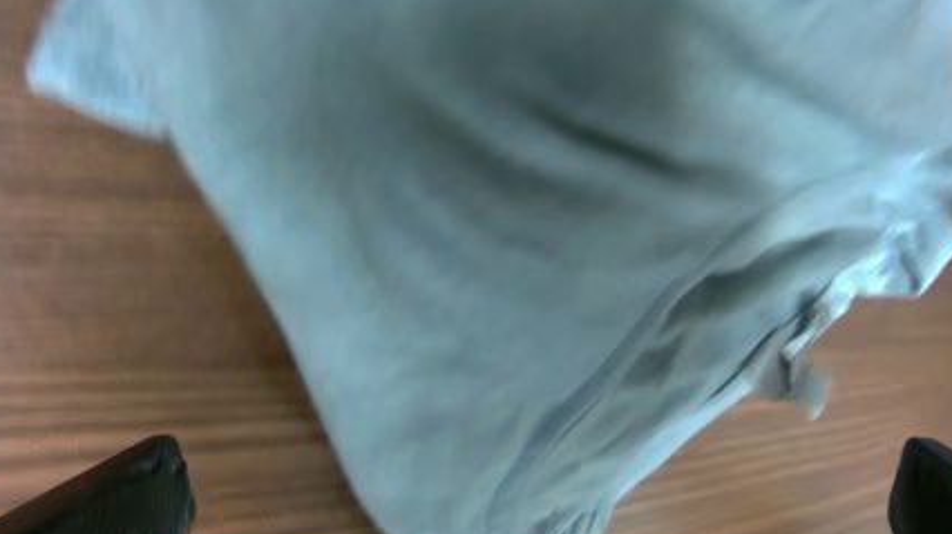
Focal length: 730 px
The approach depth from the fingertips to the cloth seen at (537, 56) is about 8.3 centimetres.
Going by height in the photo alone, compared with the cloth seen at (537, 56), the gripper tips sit lower.
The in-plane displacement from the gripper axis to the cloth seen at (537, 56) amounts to 0.1 centimetres to the left and 3.5 centimetres up.
